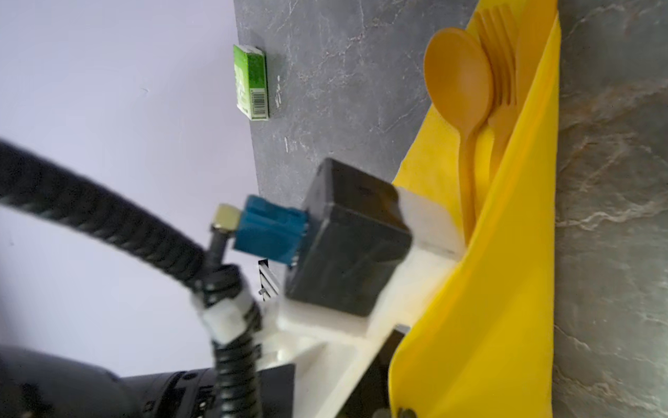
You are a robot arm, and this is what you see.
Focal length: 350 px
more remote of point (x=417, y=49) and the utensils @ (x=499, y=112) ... Point (x=417, y=49)
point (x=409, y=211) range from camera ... 10.1cm
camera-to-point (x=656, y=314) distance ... 10.8cm
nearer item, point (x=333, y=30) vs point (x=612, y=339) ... Point (x=612, y=339)
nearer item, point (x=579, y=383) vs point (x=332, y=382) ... Point (x=332, y=382)
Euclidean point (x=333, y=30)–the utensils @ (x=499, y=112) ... 18.4cm
